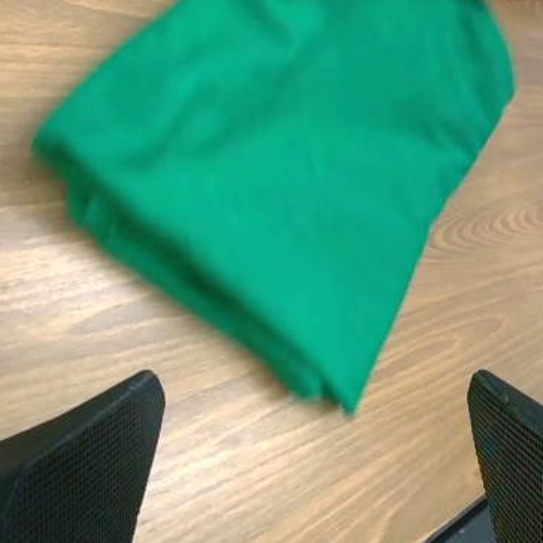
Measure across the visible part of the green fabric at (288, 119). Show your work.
True span ≈ 19.4 cm
Edges: (156, 20), (428, 224)
Span in the image = √((428 - 156)² + (224 - 20)²) = 340 px
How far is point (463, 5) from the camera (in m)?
0.348
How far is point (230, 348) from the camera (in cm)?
29.5
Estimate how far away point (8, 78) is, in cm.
24.1
